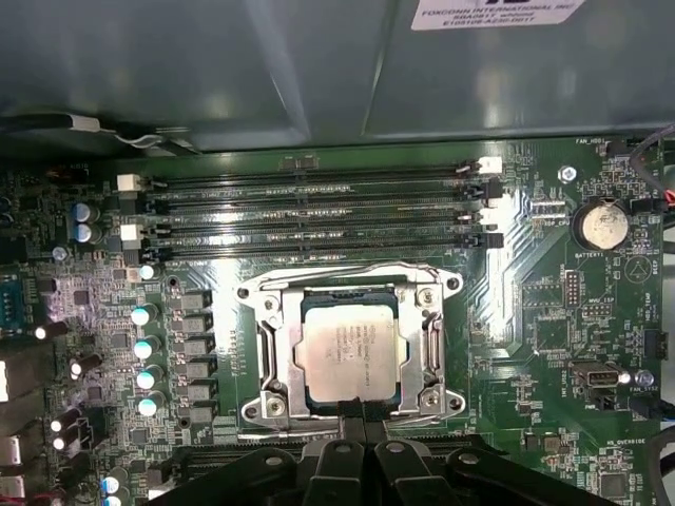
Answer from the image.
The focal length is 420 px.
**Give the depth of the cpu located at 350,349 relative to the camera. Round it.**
18 cm

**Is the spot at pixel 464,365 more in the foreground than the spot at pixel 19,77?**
Nope

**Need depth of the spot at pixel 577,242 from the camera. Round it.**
19 cm

